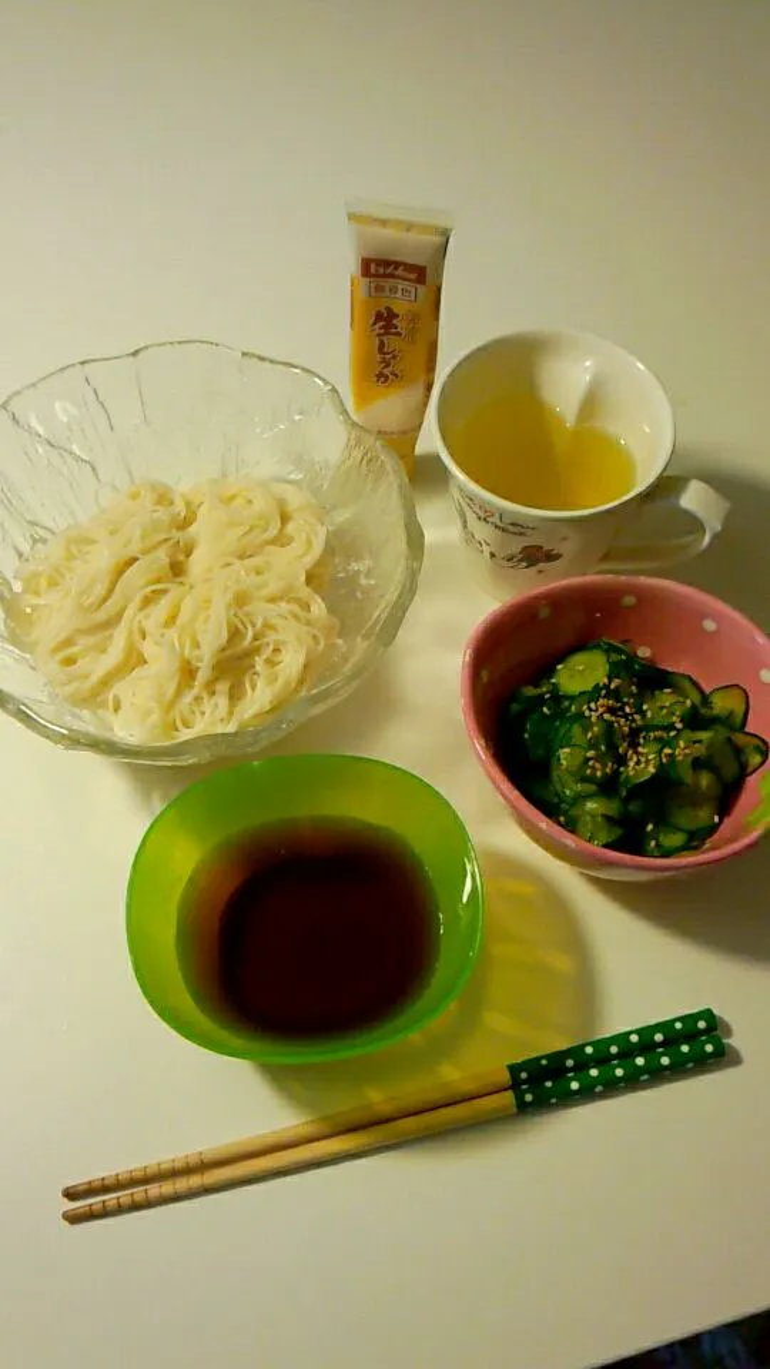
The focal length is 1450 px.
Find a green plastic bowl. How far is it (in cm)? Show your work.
Pixel: (271, 806)
Endpoints: (126, 917), (474, 857)
Apparent size = sqrt((474 - 126)**2 + (917 - 857)**2) = 353 px
Actual size ~ 12.0 cm
Depth = focal length * actual size / apparent size = 1450 * 12.0 / 353 = 49.3 cm
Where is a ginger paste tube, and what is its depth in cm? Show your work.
Pixel: (395, 317)
Endpoints: (398, 208), (407, 471)
Apparent size = sqrt((407 - 398)**2 + (471 - 208)**2) = 263 px
Actual size ~ 9.6 cm
Depth = focal length * actual size / apparent size = 1450 * 9.6 / 263 = 52.9 cm
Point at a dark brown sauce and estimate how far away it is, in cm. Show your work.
Pixel: (308, 927)
Endpoints: (180, 950), (434, 907)
Apparent size = sqrt((434 - 180)**2 + (950 - 907)**2) = 258 px
Actual size ~ 8.9 cm
Depth = focal length * actual size / apparent size = 1450 * 8.9 / 258 = 50.0 cm
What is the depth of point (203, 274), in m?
0.673
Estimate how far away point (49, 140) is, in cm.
73.0
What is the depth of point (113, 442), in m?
0.587
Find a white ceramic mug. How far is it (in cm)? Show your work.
Pixel: (588, 401)
Endpoints: (485, 344), (648, 569)
Apparent size = sqrt((648 - 485)**2 + (569 - 344)**2) = 278 px
Actual size ~ 10.4 cm
Depth = focal length * actual size / apparent size = 1450 * 10.4 / 278 = 54.2 cm
